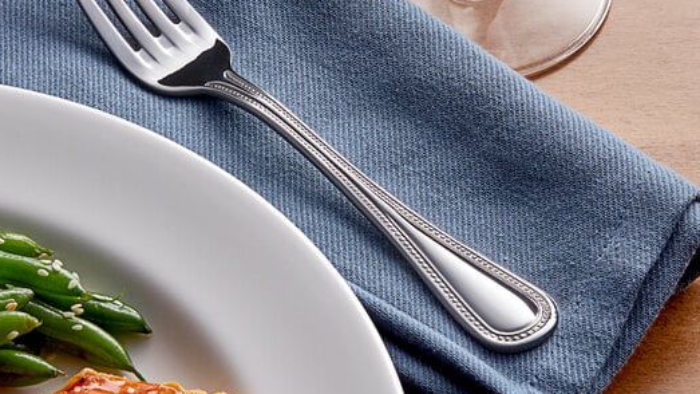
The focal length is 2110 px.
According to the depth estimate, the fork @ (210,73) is 547mm from the camera.
